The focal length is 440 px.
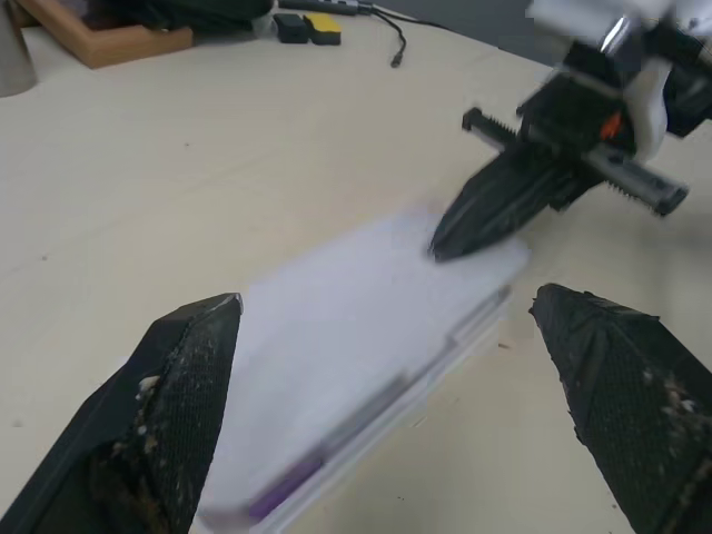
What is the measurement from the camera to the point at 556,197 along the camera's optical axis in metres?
0.21

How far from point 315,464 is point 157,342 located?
12.6 cm

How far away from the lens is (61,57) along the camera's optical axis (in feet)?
1.50

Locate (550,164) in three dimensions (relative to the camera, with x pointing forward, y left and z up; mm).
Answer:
(212, -94, 51)

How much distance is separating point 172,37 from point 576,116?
47.1 cm

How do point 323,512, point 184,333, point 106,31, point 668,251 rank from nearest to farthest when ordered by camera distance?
1. point 184,333
2. point 323,512
3. point 668,251
4. point 106,31

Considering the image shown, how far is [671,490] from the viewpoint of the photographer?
61 millimetres

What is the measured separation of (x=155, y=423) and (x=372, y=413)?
0.485 ft

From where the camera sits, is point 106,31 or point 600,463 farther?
point 106,31

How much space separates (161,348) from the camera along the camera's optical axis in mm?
69

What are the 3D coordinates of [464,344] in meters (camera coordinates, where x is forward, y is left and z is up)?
(0.232, -0.057, -0.040)

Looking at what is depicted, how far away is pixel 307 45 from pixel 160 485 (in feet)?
1.97

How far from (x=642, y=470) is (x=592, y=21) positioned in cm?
15.2

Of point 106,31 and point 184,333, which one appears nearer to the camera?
point 184,333

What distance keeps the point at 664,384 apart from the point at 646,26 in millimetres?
151

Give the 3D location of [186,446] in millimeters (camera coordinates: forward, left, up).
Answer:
(69, 27, -28)

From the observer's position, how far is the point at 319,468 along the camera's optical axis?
18.2 centimetres

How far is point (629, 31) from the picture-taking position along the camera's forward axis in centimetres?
15.2

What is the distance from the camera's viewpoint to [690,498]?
6.1 centimetres

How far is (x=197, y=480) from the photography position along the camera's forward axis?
0.07 metres

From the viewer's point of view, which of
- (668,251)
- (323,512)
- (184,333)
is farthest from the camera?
(668,251)

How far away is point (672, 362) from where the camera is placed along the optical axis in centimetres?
6.5

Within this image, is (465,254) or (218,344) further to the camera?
(465,254)
